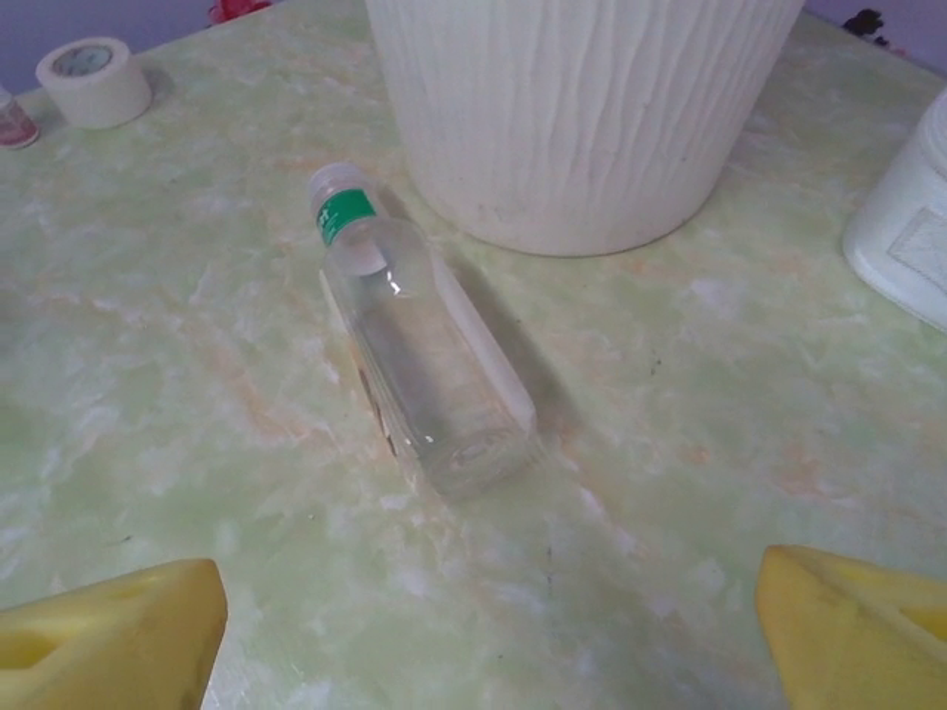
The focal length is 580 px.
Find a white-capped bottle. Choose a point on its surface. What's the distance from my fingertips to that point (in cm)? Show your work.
Where the fingertips would meet: at (488, 581), depth ~ 9.3 cm
White-capped bottle: at (455, 410), depth ~ 25.2 cm
Ahead = object depth - fingertip depth = 25.2 - 9.3 = 15.9 cm
Right of the fingertips ~ -1.2 cm
Down from the fingertips ~ -1.3 cm
Total distance = sqrt(ahead**2 + right**2 + down**2) = sqrt(15.9**2 + (-1.2)**2 + (-1.3)**2) = 16.0 cm
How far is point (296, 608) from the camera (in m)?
0.248
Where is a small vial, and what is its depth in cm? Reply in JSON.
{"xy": [24, 136], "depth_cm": 42.9}
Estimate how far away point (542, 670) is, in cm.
23.3
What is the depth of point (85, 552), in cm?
26.4
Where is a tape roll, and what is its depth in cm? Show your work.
Pixel: (93, 77)
Edge pixels: (74, 43), (115, 125)
Size in pixels = sqrt((115 - 74)**2 + (125 - 43)**2) = 92 px
True size ~ 7.1 cm
Distance from the camera = focal length * true size / size in pixels = 580 * 7.1 / 92 = 44.8 cm
